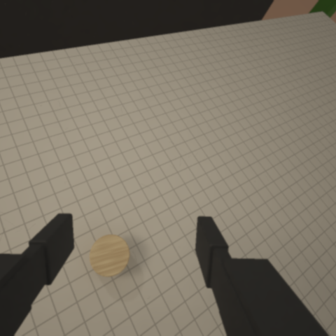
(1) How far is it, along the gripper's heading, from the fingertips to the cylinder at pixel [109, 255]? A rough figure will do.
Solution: 9 cm
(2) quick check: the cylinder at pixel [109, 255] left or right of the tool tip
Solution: left
